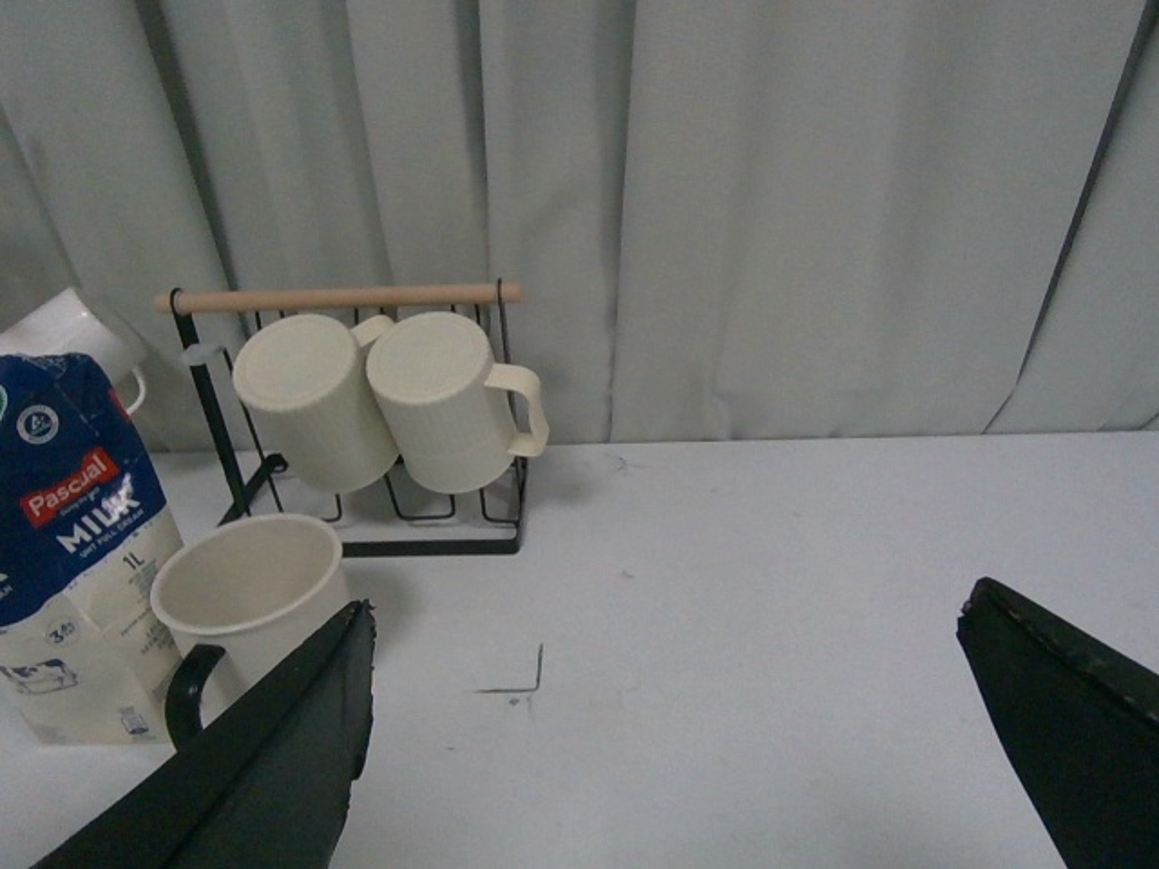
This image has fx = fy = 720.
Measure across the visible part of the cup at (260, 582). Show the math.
Physical span ≈ 9.2 cm
Edge pixels: (180, 647), (329, 527)
Apparent span = sqrt((329 - 180)^2 + (647 - 527)^2) = 191 px
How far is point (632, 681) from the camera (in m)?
0.41
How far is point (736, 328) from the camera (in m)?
0.56
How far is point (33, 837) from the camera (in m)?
0.34
